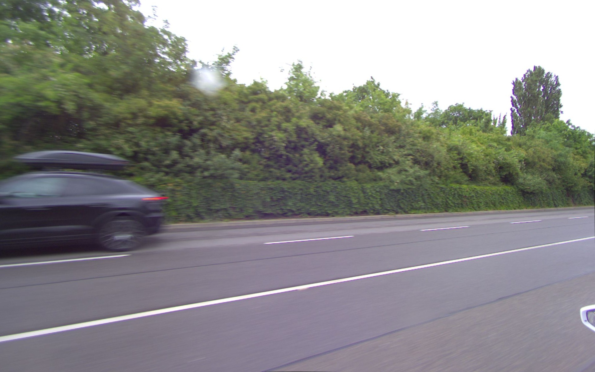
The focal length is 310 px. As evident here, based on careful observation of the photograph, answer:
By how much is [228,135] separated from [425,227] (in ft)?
26.3

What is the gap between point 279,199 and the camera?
12347 mm

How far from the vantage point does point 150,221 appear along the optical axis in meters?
6.81

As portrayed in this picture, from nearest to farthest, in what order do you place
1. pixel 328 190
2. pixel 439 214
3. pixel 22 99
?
pixel 22 99
pixel 328 190
pixel 439 214

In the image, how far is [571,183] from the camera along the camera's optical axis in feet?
82.7

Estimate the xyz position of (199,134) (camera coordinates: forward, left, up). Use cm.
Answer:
(1180, 388, 200)

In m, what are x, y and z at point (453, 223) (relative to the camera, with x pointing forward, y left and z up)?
(11.84, -5.96, -1.32)

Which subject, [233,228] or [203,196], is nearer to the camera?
[233,228]

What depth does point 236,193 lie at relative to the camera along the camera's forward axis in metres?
11.5

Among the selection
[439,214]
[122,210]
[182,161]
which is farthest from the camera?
[439,214]

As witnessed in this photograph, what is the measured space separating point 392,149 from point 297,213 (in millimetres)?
7475

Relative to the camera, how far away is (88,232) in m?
6.22

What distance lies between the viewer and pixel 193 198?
24.7 ft

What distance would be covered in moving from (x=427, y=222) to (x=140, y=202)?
10.0 metres

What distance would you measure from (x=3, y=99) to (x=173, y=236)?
6317 millimetres

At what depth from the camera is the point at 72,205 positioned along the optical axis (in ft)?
20.0

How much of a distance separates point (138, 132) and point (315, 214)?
723 centimetres

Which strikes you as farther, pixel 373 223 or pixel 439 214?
pixel 439 214

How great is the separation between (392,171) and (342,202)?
3981 mm

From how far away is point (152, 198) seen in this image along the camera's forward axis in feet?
22.5

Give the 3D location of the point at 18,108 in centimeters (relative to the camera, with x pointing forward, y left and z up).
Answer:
(852, 786, 213)

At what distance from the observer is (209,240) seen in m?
7.64

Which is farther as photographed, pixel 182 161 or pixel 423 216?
pixel 423 216
